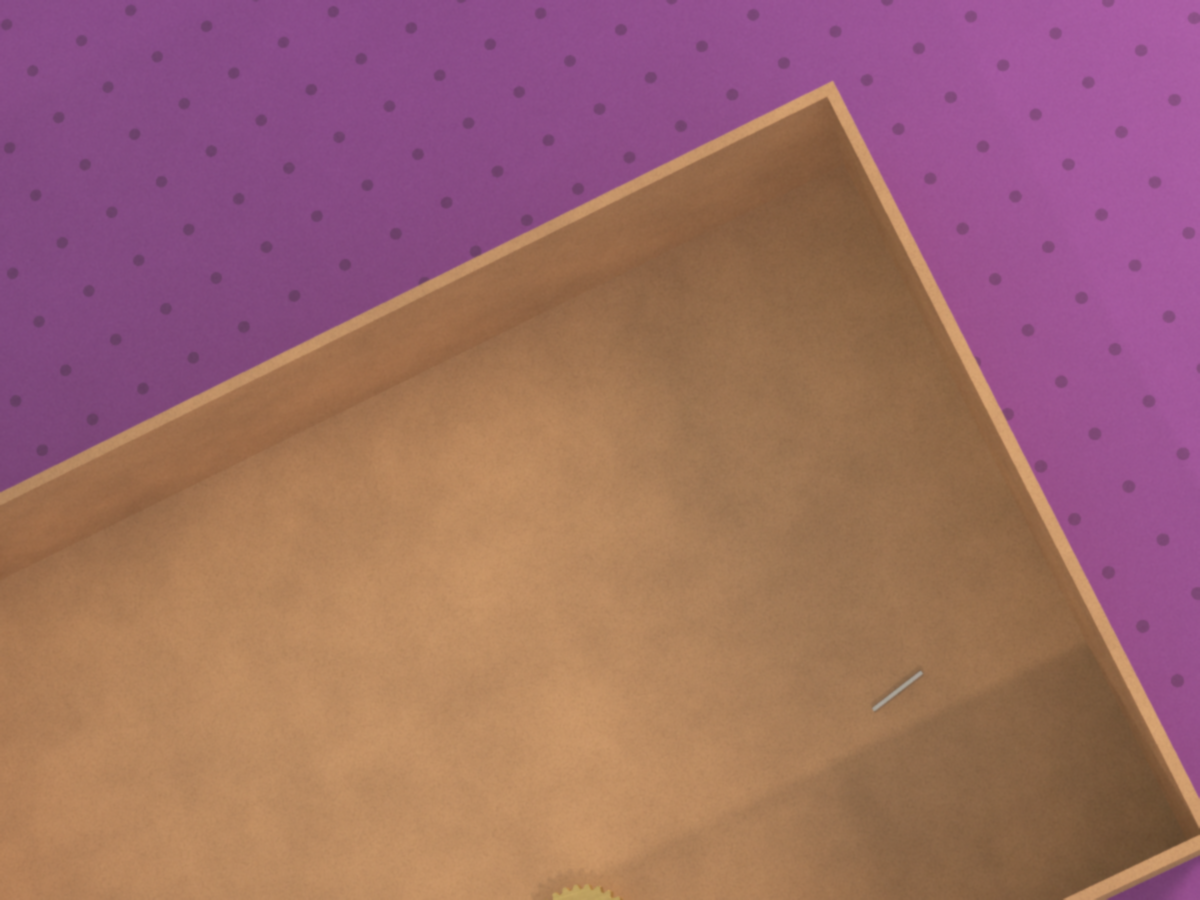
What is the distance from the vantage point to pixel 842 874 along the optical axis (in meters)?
1.42

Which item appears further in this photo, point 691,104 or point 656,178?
point 691,104

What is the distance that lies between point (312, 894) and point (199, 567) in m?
0.18

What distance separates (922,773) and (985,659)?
0.213 feet

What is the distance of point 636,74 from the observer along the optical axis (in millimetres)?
1518

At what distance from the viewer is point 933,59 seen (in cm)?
149.5

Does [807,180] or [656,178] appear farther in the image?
[807,180]

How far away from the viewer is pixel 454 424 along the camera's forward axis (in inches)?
58.86

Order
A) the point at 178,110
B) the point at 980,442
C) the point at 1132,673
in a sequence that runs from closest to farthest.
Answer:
the point at 1132,673 → the point at 980,442 → the point at 178,110

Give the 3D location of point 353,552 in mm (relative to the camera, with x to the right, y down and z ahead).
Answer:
(-128, 53, 1491)

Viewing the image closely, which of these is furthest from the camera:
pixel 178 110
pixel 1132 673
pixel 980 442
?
pixel 178 110

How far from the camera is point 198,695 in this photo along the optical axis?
1489 mm

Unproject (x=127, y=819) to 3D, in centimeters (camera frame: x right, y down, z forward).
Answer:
(-24.5, 19.1, 148.3)

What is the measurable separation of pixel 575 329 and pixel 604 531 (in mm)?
108

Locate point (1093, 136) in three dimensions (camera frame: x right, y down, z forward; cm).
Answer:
(25.4, -16.1, 147.4)

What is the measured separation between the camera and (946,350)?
140.8 cm

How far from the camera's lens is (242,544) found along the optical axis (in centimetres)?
150.1

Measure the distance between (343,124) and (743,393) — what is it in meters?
0.27

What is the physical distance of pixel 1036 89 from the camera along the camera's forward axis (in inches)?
58.39

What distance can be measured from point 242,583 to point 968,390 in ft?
1.29

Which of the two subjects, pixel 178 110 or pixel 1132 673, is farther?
pixel 178 110

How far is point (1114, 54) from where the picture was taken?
58.28 inches

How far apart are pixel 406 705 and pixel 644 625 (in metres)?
0.13
